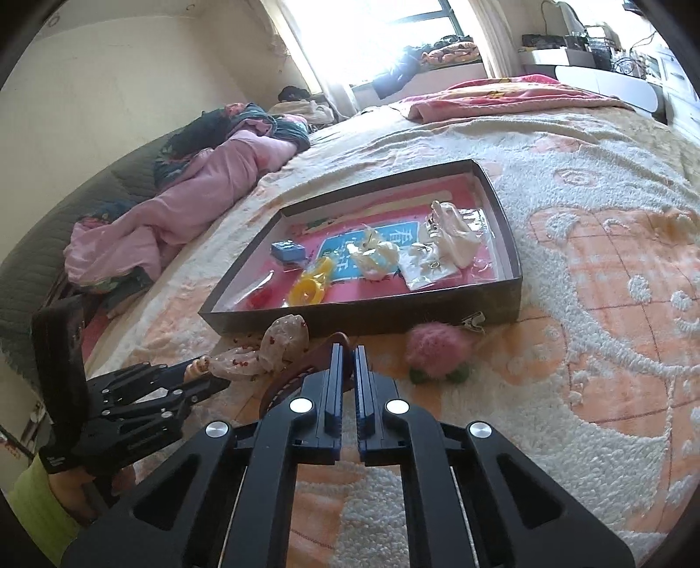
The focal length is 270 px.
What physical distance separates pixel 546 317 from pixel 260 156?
0.994 m

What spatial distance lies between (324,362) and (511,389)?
0.106 metres

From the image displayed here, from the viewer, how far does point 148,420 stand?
4.50 inches

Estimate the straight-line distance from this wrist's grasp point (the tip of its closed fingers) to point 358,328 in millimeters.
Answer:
68

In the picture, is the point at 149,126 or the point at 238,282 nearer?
the point at 238,282

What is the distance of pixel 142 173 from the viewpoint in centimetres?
112.8

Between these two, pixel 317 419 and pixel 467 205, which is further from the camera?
pixel 467 205

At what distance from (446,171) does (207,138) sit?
1.293 meters

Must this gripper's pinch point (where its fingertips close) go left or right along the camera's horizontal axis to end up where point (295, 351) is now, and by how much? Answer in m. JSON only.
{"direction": "left", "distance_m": 0.035}

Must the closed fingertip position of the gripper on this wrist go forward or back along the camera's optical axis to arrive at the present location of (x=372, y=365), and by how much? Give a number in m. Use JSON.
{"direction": "forward", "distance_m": 0.049}

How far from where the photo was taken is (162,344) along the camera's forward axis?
0.322 meters

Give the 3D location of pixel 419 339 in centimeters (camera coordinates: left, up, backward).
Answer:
(-4.1, -3.0, -14.7)

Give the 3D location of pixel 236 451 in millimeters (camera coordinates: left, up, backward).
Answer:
(32, -48, -63)

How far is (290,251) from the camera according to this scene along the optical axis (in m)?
0.298

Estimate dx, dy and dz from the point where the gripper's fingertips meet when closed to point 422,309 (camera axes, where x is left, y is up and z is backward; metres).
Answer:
(-0.047, 0.022, -0.037)

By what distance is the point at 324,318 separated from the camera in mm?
197

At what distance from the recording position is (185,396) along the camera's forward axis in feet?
0.502

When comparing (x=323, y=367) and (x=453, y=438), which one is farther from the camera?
(x=323, y=367)

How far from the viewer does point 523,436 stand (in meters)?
0.099

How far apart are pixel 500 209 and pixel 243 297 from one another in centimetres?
25.9

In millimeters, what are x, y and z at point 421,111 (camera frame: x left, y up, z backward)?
(-204, 480, -599)

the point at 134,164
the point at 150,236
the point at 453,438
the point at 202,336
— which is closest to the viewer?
the point at 453,438

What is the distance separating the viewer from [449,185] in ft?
1.021

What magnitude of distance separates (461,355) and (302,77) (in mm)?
2955

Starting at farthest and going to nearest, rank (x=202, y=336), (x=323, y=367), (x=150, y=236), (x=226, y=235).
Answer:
(x=150, y=236), (x=226, y=235), (x=202, y=336), (x=323, y=367)

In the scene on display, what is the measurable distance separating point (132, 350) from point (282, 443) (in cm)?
46.1

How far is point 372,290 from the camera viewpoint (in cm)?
23.6
